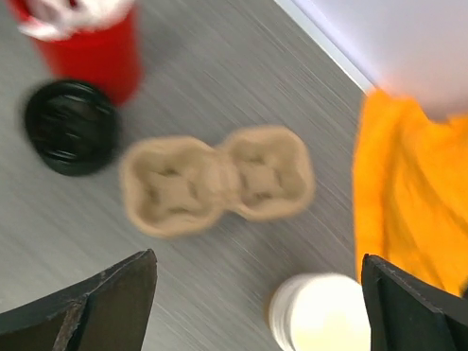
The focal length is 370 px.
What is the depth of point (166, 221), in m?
0.393
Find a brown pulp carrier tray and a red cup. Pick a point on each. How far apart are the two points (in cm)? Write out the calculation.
Brown pulp carrier tray: pixel (182, 182), depth ≈ 44.2 cm
Red cup: pixel (99, 57), depth ≈ 35.1 cm
Difference across the image ≈ 12.6 cm
Depth difference = 44.2 − 35.1 = 9.1 cm
Total distance = √(difference across the image² + depth difference²) = √(12.6² + 9.1²) = 15.5 cm
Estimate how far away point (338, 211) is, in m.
0.517
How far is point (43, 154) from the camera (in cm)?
36.4
